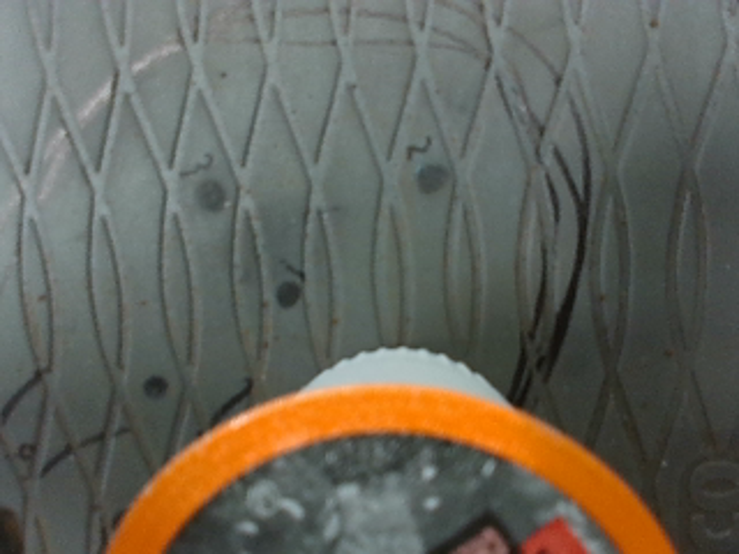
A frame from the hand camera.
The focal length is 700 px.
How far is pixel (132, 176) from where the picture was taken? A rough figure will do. 98mm.
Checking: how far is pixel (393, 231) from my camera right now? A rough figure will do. 97mm.
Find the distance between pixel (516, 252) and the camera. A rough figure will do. 96mm.
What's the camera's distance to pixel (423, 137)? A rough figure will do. 95mm.
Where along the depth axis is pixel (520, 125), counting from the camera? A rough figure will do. 94mm.
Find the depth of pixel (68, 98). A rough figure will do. 97mm.
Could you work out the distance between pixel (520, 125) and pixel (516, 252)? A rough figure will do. 17mm.
